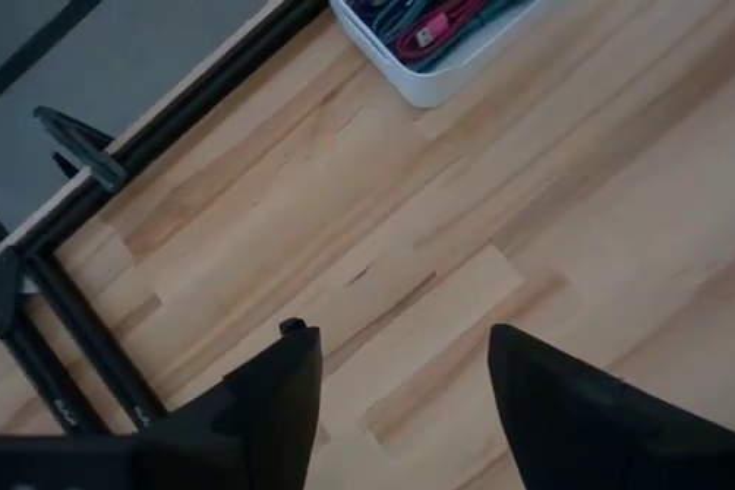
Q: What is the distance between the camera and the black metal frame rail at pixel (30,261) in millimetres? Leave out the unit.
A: 408
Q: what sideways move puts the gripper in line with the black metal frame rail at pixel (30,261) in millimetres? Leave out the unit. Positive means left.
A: 306
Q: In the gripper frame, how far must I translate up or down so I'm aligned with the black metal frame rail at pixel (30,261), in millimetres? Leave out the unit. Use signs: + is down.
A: 79
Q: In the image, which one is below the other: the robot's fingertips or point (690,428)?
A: point (690,428)
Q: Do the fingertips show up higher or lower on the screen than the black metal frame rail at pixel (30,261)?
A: lower
